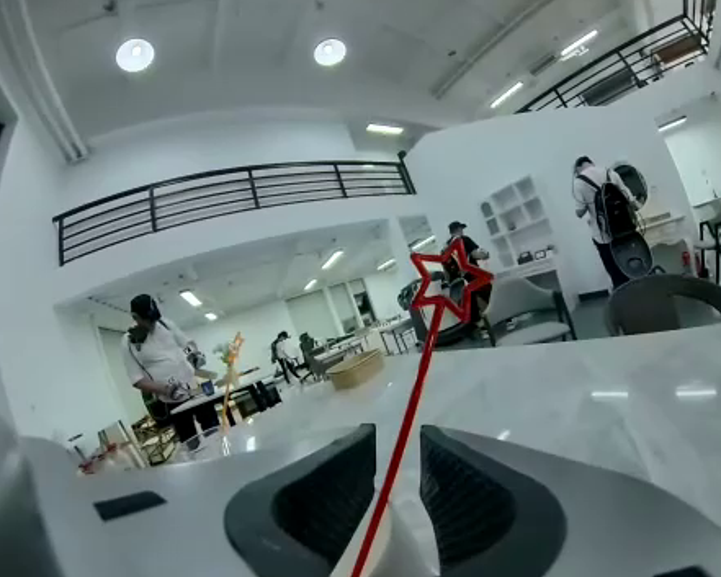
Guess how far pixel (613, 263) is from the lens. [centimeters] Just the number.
148
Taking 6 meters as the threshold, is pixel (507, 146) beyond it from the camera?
nope
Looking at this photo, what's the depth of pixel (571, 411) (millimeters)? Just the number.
187
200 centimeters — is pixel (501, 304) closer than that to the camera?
yep
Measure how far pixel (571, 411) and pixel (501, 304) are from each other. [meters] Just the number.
1.49
